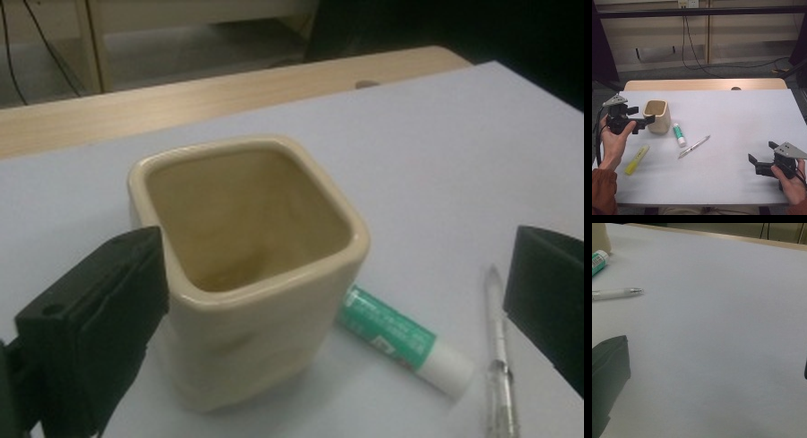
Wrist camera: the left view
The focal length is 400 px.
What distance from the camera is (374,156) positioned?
0.383 m

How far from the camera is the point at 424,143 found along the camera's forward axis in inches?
16.41

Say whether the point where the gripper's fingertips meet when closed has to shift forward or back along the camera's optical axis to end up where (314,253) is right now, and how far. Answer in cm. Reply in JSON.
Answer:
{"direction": "forward", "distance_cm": 7.9}

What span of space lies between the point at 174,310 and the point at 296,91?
402 mm

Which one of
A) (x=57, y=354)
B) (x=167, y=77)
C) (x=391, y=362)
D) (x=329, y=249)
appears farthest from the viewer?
(x=167, y=77)

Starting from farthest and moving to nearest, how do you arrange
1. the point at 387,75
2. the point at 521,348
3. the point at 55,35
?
the point at 55,35
the point at 387,75
the point at 521,348

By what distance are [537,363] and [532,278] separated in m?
0.219

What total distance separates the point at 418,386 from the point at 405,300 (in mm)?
59

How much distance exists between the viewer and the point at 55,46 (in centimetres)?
152.8

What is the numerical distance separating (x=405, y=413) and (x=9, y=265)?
9.66 inches

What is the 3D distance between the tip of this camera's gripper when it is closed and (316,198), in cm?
6.8

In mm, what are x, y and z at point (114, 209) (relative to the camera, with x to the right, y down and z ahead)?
(-125, -7, 279)

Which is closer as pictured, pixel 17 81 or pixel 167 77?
pixel 17 81

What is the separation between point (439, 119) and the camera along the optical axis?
46.1cm

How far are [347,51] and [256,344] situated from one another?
1.545m

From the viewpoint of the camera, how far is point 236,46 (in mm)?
1908

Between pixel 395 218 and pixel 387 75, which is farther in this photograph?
pixel 387 75

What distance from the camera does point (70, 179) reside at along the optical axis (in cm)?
29.0

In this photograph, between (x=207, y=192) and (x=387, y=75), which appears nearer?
(x=207, y=192)

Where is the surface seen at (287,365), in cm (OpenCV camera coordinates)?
(-0.2, 7.1, 19.2)

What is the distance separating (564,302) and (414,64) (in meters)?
0.607

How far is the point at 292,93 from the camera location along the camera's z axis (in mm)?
480

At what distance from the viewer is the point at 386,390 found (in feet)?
0.741

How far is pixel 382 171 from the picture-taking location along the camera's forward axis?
37.1cm

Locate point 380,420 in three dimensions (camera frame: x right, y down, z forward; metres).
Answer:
(0.048, 0.110, 0.214)

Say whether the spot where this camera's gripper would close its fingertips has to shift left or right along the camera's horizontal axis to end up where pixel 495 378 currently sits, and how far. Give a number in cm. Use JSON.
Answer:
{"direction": "right", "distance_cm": 11.3}

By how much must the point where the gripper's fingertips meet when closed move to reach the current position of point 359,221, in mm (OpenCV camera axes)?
(17, -6, 45)
